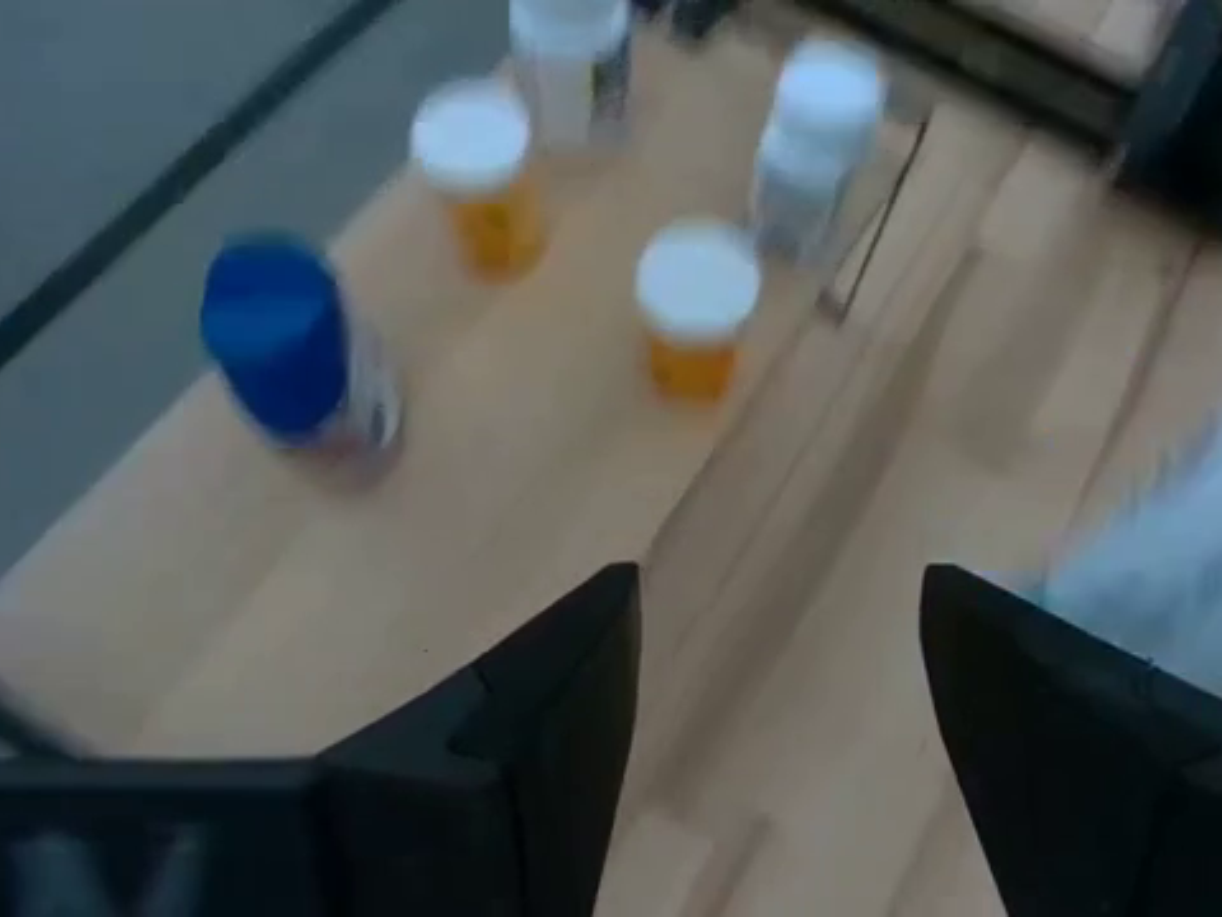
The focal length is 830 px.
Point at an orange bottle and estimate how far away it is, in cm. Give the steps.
Position in the image: (472, 126)
Endpoints: (463, 83), (489, 277)
Span in pixels = √((489 − 463)² + (277 − 83)²) = 196 px
Actual span ≈ 8.0 cm
Depth = focal length × actual span ÷ span in pixels = 830 × 8.0 ÷ 196 = 33.9 cm
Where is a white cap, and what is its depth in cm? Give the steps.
Position in the image: (698, 281)
Endpoints: (637, 281), (759, 281)
Span in pixels = 759 − 637 = 122 px
Actual span ≈ 4.4 cm
Depth = focal length × actual span ÷ span in pixels = 830 × 4.4 ÷ 122 = 29.9 cm
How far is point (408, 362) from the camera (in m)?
0.35
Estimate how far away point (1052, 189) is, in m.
0.60
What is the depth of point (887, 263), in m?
0.56
